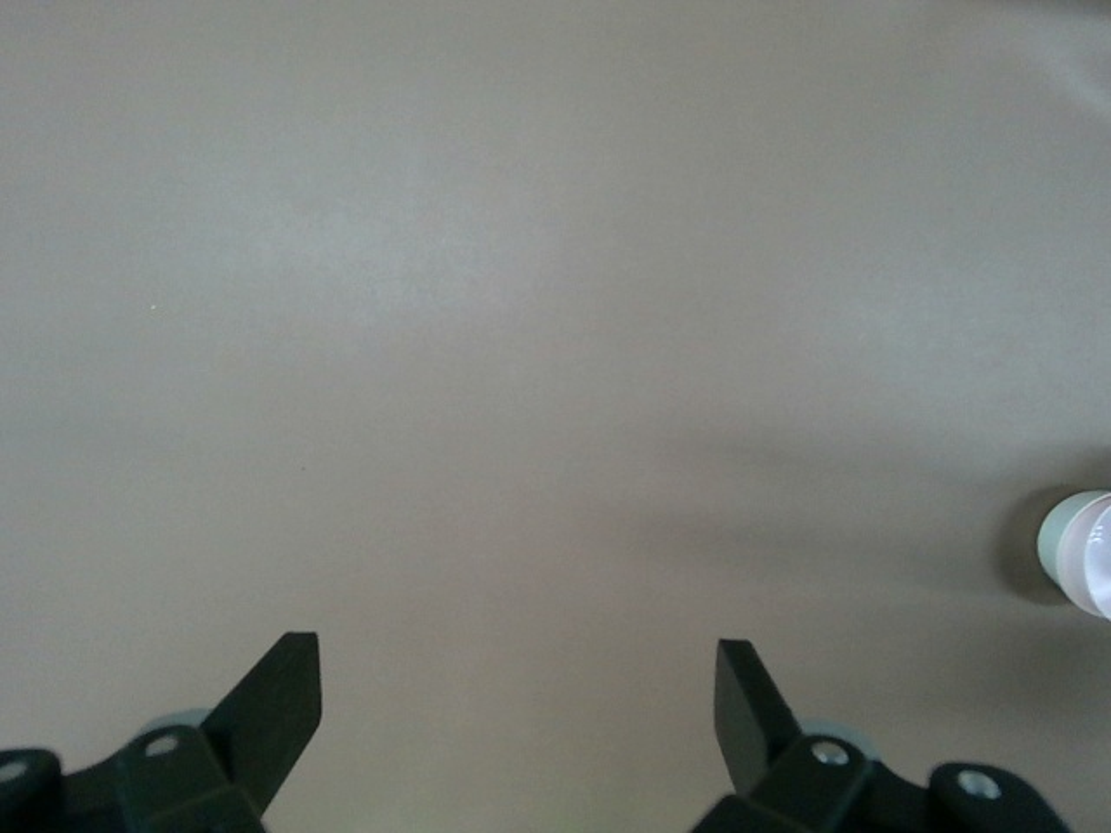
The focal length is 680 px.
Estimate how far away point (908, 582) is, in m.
0.646
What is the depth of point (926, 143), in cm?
59.6
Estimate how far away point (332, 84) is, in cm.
60.4
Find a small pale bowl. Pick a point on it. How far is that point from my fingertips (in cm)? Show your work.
Where the fingertips would meet: pixel (518, 678), depth ≈ 16.4 cm
Small pale bowl: pixel (1078, 550), depth ≈ 58.2 cm
Forward = object depth − fingertip depth = 58.2 − 16.4 = 41.8 cm
Right of the fingertips ≈ 46.3 cm
Down from the fingertips ≈ 4.9 cm
Distance = √(forward² + right² + down²) = √(41.8² + 46.3² + 4.9²) = 62.6 cm
